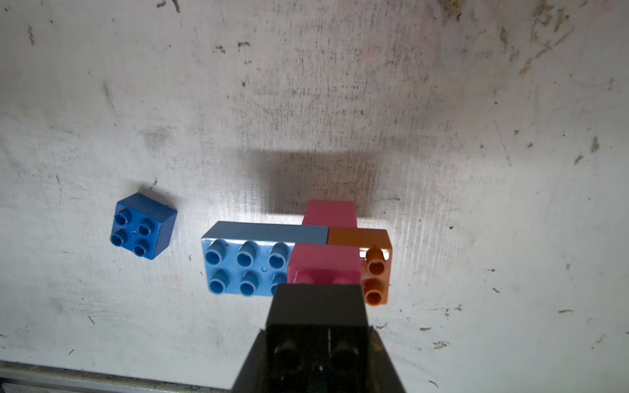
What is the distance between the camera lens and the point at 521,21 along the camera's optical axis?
0.476 feet

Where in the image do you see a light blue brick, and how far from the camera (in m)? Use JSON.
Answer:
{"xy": [245, 261], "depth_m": 0.137}

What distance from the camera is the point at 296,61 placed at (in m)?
0.160

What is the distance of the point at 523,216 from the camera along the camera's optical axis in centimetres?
17.5

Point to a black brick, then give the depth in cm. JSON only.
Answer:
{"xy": [318, 305], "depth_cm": 8.3}

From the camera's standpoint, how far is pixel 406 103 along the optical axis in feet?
0.532

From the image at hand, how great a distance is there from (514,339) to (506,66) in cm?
18.8

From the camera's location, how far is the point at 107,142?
0.606 ft

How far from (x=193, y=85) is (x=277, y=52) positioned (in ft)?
0.189

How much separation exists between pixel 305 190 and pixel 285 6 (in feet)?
0.338

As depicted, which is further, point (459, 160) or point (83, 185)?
point (83, 185)

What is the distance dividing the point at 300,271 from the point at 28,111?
219mm

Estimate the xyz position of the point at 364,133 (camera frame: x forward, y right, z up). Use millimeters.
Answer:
(169, 33, 38)

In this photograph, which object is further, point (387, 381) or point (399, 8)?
point (399, 8)

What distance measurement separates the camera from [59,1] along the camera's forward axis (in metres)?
0.161

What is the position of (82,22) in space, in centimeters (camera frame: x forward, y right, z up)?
(16.4, -14.1, 9.9)

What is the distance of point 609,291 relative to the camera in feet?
0.609

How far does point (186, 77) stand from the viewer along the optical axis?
0.551ft

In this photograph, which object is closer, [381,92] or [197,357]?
[381,92]

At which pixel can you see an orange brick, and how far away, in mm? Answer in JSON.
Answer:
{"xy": [377, 271], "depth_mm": 125}
